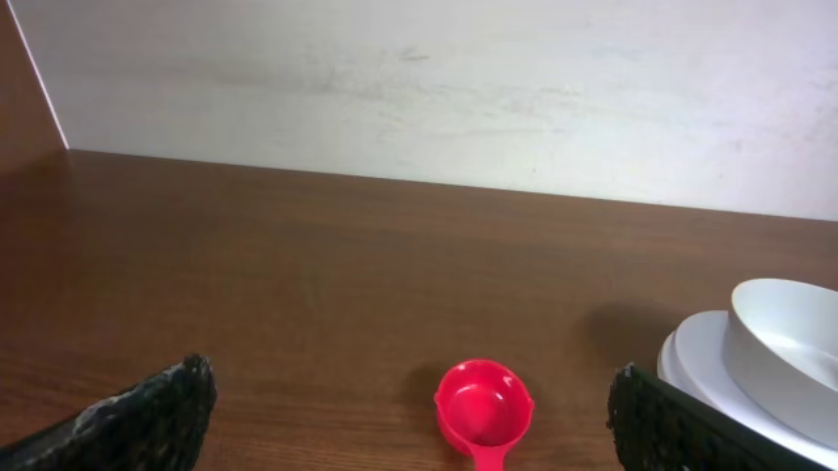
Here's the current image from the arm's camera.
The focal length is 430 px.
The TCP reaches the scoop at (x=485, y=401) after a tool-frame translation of 4.5 centimeters to the right, 15.7 centimeters down and 14.1 centimeters forward.
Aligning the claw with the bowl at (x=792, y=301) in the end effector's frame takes 27.0 centimeters to the right and 10.4 centimeters down.
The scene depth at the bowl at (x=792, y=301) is 30.4 centimeters.
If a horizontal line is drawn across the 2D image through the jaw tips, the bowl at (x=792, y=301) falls above it.
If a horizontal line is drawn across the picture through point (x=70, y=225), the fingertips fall below it.
